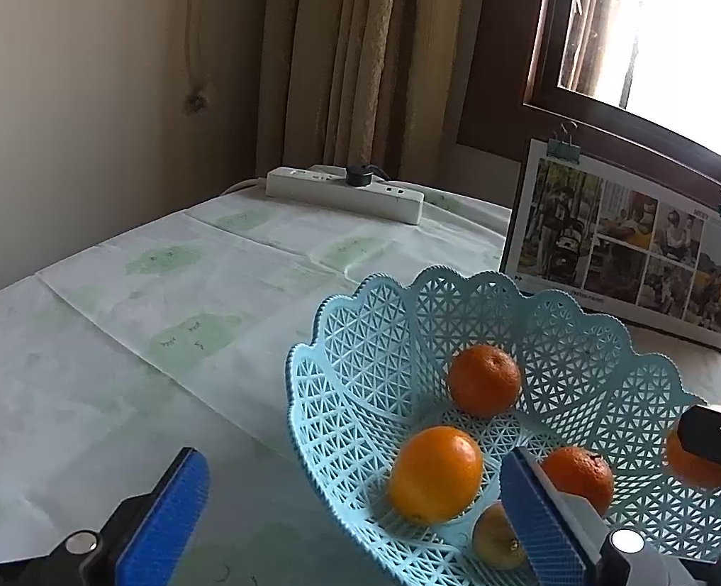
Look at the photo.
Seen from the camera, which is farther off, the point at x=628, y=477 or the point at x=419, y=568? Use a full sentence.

Comparing the point at x=628, y=477 with the point at x=419, y=568, the object at greater depth is the point at x=628, y=477.

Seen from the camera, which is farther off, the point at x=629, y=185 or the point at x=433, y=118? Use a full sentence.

Comparing the point at x=629, y=185 with the point at x=433, y=118, the object at greater depth is the point at x=433, y=118.

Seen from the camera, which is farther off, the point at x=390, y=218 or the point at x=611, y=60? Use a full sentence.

Comparing the point at x=390, y=218 with the point at x=611, y=60, the object at greater depth is the point at x=611, y=60.

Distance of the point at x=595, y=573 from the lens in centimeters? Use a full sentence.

The range from the camera to the point at x=595, y=573 is 5.7 cm.

